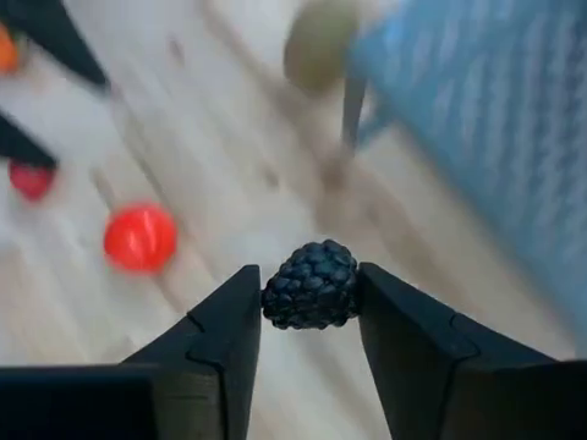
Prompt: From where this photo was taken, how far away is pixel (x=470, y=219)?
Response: ~29.5 cm.

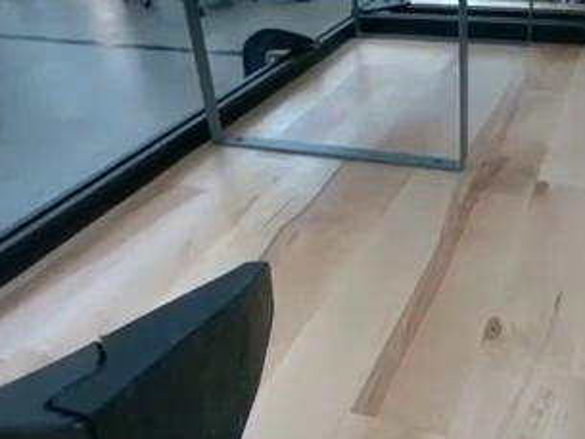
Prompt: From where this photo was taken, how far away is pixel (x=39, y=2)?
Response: ~362.9 cm.

